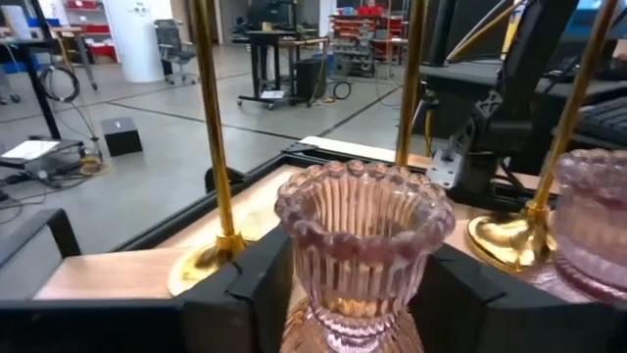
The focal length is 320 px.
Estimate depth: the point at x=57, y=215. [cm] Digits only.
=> 16.2
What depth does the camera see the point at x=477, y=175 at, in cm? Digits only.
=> 49.4
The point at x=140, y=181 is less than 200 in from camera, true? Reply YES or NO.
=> YES
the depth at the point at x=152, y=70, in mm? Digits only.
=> 5155
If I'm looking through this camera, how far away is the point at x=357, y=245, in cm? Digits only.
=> 7.3
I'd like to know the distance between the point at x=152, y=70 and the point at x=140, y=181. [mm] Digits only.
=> 3557
